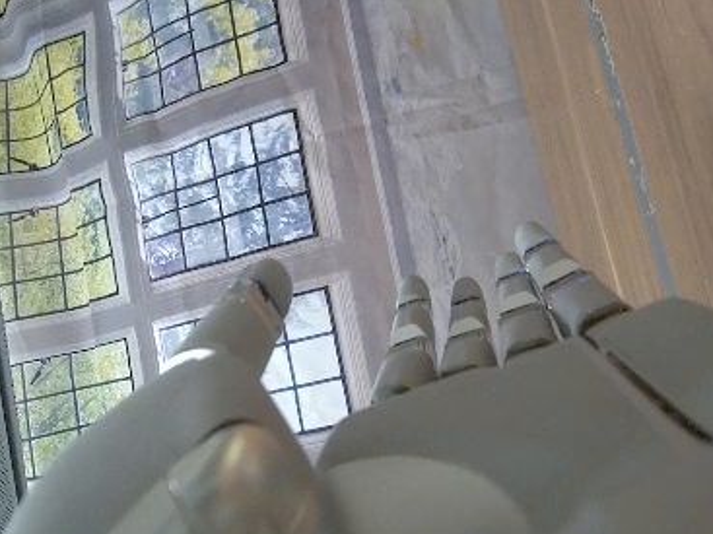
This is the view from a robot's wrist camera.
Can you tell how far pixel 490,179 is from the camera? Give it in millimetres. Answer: approx. 541mm
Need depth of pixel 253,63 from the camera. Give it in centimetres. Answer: approx. 62.5cm
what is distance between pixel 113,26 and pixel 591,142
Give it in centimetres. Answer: approx. 72.9cm
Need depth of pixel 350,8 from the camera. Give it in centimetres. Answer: approx. 59.5cm
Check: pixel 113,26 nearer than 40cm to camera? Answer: no
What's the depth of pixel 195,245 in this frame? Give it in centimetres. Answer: approx. 64.0cm
